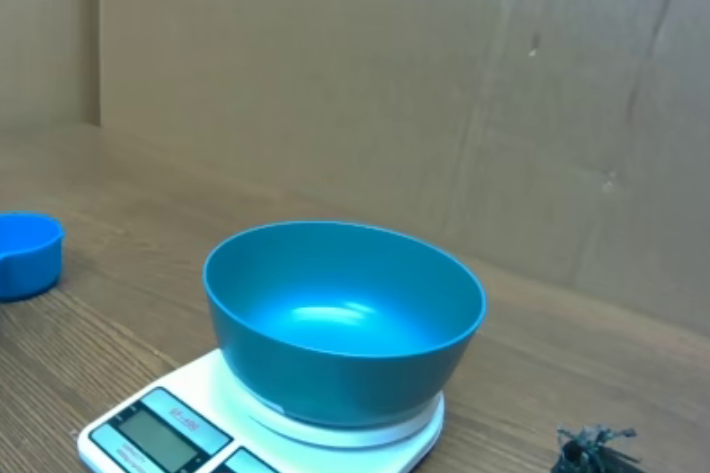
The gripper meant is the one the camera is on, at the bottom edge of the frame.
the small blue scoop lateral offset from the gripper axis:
20.9 centimeters left
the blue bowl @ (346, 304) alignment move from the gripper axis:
5.2 centimeters right and 13.8 centimeters down
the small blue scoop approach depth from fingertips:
35.2 centimeters
